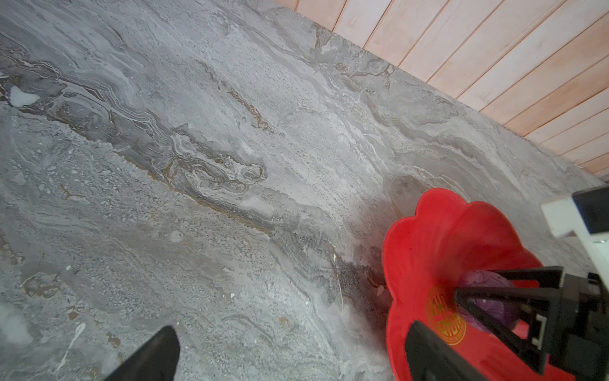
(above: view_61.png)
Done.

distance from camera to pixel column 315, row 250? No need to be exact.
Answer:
Close to 25 cm.
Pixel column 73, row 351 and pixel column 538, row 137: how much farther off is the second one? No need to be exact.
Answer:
My estimate is 41 cm.
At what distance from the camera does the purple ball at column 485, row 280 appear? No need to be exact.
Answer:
Looks like 26 cm.
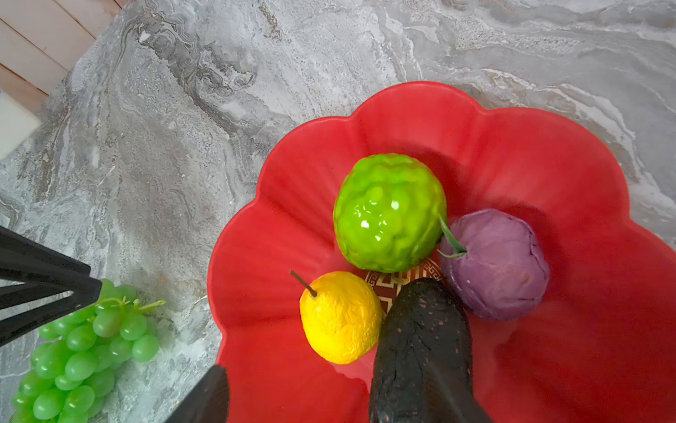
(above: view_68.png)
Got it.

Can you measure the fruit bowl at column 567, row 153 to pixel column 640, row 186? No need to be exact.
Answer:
About 7 cm, straight-line.
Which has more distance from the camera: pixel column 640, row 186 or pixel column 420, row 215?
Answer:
Pixel column 640, row 186 is further.
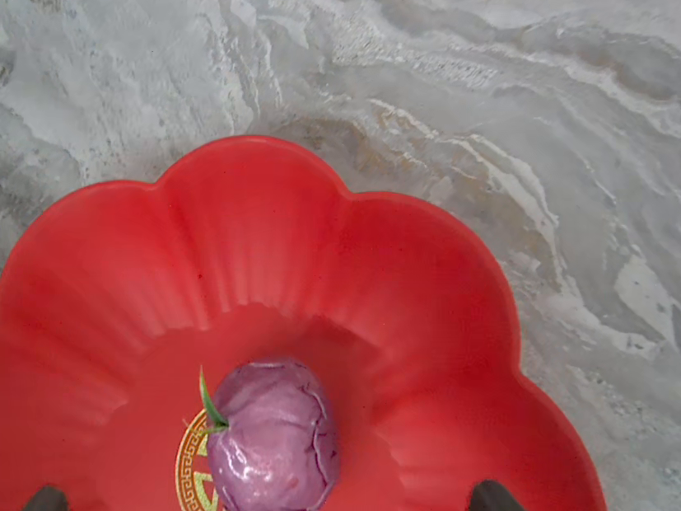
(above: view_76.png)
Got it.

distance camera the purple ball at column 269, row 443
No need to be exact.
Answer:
Somewhere near 20 cm.
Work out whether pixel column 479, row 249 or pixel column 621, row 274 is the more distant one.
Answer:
Pixel column 621, row 274 sits farther back.
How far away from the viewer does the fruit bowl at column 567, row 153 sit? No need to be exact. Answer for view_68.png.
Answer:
I'd say 17 cm.
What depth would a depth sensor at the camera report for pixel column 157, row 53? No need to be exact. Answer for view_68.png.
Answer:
39 cm from the camera.
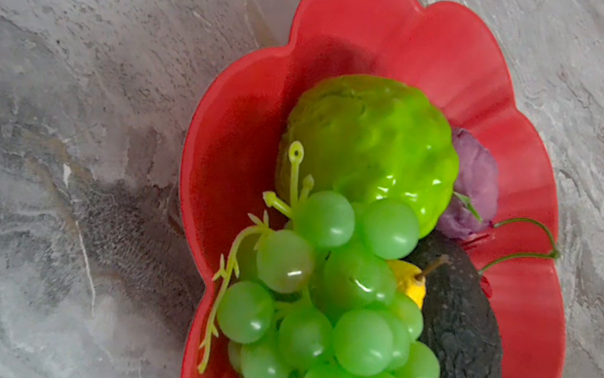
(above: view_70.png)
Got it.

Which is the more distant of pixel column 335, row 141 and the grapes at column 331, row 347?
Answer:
Pixel column 335, row 141 lies farther out.
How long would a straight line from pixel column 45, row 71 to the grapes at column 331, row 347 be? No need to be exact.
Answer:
That's roughly 14 cm.
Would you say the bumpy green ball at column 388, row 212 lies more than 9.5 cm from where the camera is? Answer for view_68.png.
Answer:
yes
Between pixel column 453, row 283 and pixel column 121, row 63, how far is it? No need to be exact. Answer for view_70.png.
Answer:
Estimated: 17 cm.
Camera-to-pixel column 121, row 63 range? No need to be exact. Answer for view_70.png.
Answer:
About 19 cm.
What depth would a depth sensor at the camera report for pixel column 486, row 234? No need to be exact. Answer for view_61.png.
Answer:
Approximately 31 cm.
